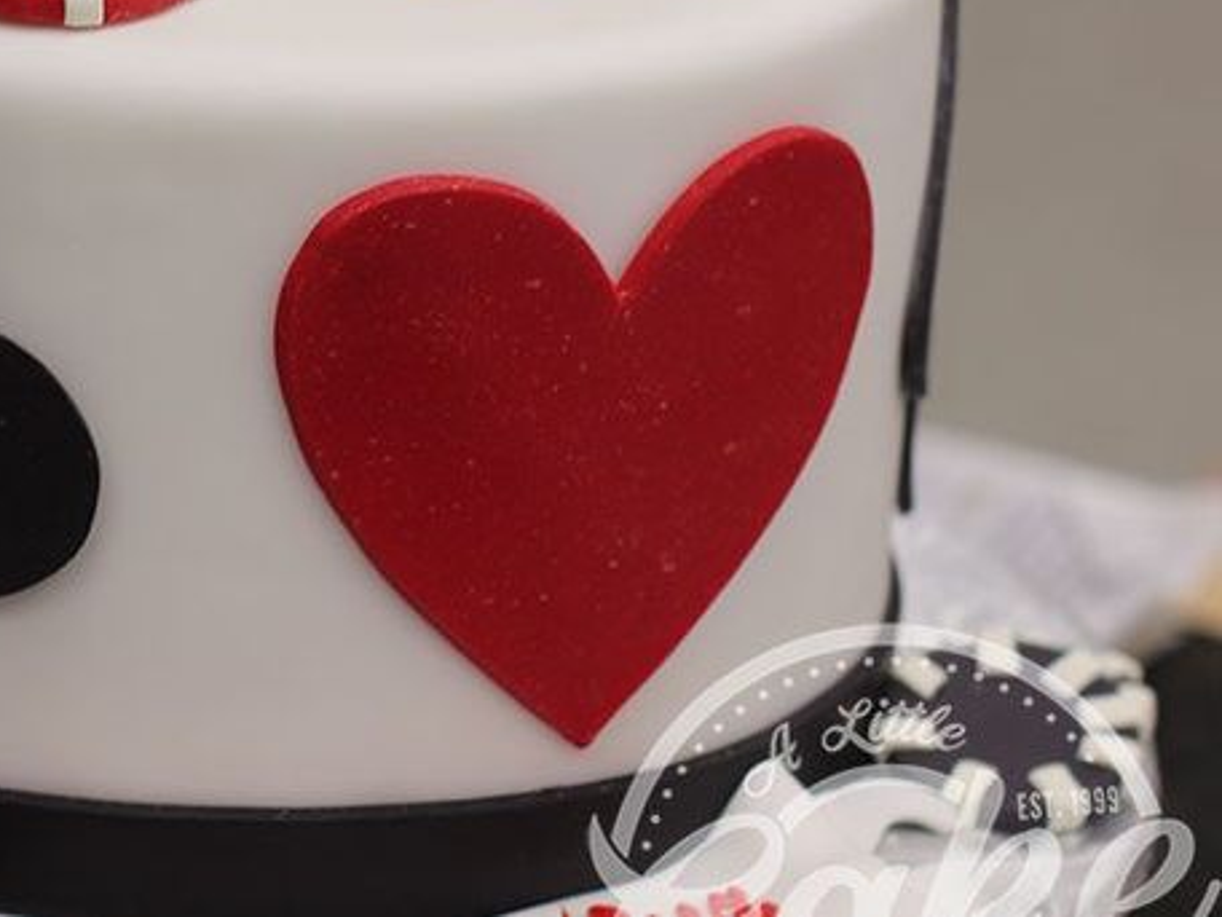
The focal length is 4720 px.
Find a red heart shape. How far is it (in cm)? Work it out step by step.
Pixel: (572, 403)
Endpoints: (347, 526), (872, 231)
Apparent span = sqrt((872 - 347)**2 + (526 - 231)**2) = 602 px
True span ~ 8.7 cm
Depth = focal length * true span / apparent span = 4720 * 8.7 / 602 = 68.2 cm
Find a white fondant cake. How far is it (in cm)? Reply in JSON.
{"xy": [213, 237], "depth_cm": 66.7}
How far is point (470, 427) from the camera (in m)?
0.677
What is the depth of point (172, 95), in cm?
66.0
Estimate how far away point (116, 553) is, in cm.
67.9
